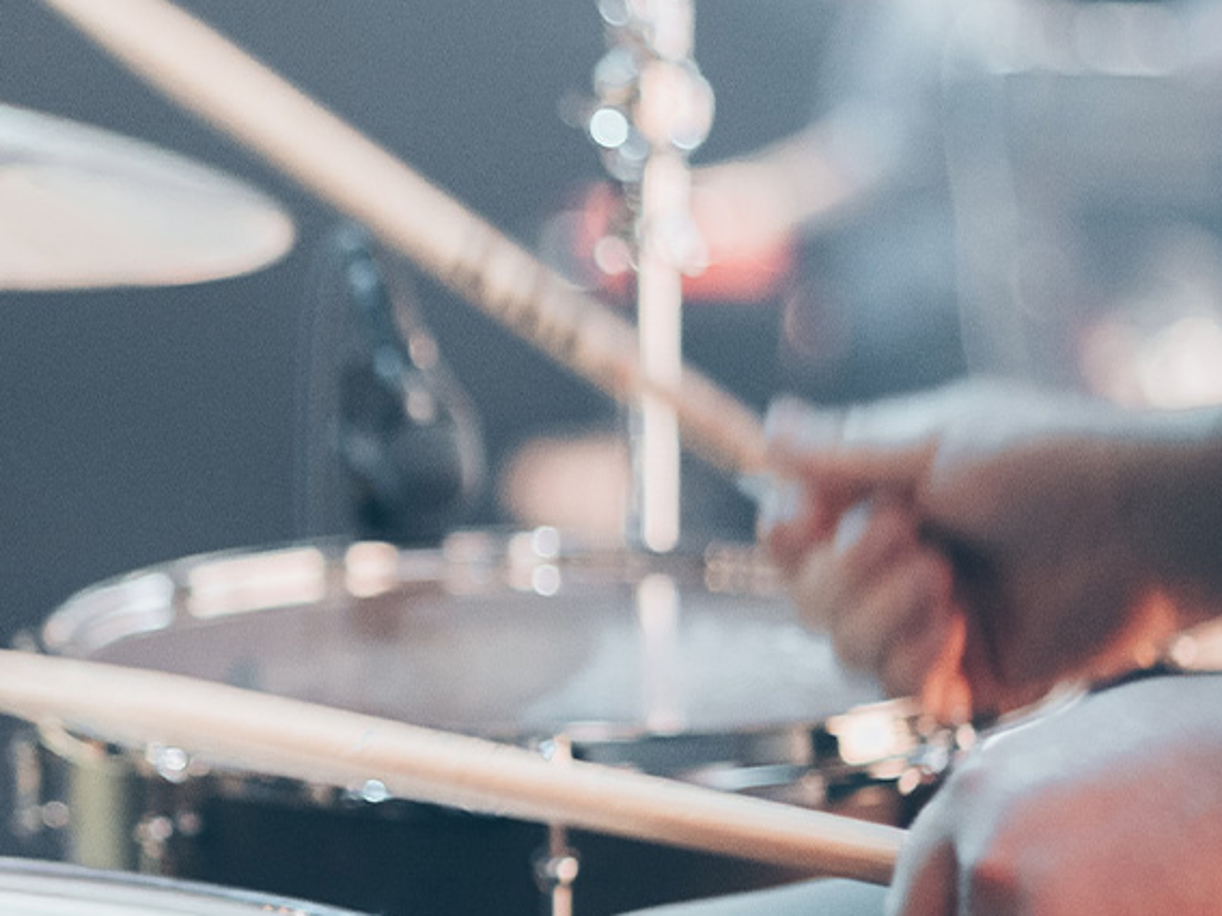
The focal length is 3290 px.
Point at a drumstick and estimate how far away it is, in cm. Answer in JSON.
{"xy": [401, 761], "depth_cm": 93.1}
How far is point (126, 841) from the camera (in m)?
1.144
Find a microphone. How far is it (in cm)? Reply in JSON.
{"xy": [399, 410], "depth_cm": 138.9}
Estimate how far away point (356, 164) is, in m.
1.142
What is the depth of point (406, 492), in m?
1.409
